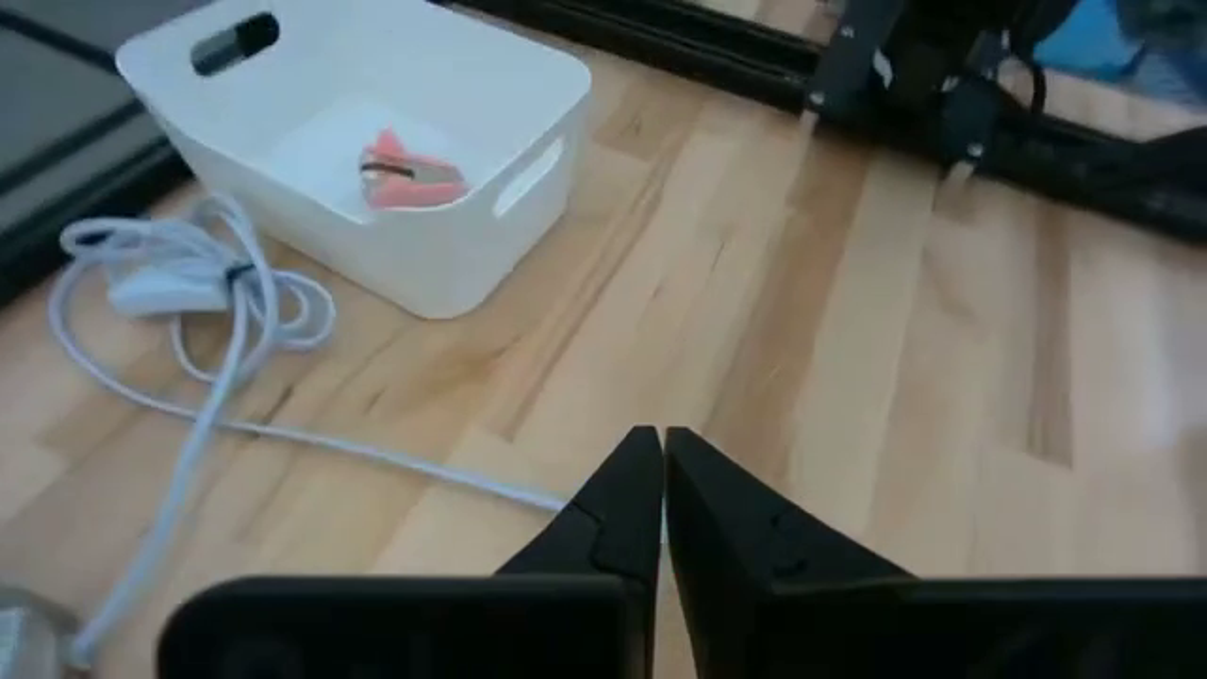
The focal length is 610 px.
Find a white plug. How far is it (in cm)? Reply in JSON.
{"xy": [157, 291], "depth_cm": 27.1}
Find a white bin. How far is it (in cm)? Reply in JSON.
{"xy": [374, 65], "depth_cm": 37.0}
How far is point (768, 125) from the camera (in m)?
0.430
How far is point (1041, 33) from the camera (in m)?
0.357
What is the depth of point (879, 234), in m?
0.373
